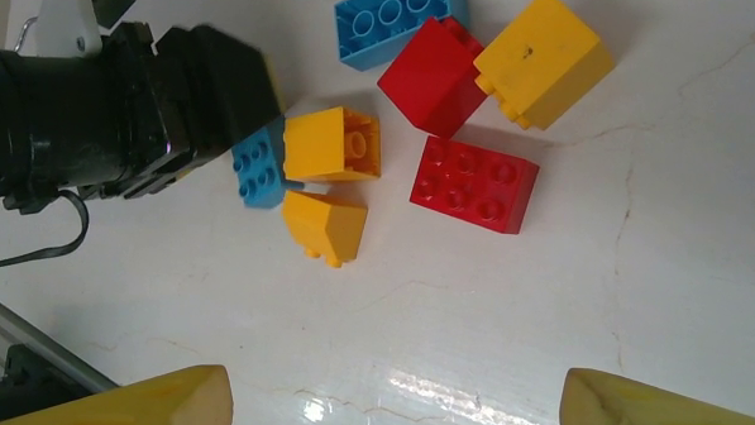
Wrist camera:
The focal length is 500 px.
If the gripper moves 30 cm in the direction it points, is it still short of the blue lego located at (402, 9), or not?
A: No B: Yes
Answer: A
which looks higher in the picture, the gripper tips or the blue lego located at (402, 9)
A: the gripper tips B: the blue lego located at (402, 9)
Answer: B
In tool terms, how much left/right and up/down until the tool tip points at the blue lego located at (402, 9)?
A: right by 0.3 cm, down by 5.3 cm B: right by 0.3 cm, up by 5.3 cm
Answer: B
